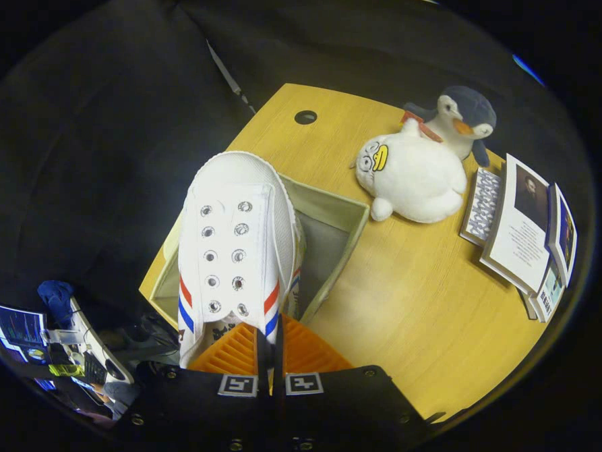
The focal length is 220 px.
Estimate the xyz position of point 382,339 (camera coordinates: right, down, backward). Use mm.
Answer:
(153, 227, -328)

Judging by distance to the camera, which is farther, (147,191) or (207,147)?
(207,147)

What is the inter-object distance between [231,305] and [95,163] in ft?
2.59

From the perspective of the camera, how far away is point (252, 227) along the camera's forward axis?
0.12m

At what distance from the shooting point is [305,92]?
56.0 centimetres

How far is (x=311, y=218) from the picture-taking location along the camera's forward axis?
0.41 meters

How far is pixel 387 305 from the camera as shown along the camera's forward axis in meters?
0.35

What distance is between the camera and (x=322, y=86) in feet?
1.84

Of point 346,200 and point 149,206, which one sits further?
point 149,206

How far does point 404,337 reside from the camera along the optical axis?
0.32 metres

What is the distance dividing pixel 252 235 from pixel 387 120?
0.52m

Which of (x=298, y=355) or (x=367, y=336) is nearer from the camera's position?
(x=298, y=355)

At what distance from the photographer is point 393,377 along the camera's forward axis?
0.959 ft

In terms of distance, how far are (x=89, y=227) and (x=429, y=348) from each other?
1096 mm

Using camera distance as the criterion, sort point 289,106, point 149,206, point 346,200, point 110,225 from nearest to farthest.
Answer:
point 346,200 < point 289,106 < point 110,225 < point 149,206

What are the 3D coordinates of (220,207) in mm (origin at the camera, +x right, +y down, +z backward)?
(-48, -13, -127)

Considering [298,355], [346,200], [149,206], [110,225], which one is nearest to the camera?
[298,355]

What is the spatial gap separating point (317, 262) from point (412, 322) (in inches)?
8.80

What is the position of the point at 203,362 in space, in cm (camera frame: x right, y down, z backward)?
(-4.2, 7.2, -7.6)

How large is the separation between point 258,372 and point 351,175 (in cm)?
42.8

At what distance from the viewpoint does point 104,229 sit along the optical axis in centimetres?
61.4

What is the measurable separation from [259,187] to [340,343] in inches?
13.89

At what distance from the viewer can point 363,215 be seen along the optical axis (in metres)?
0.22
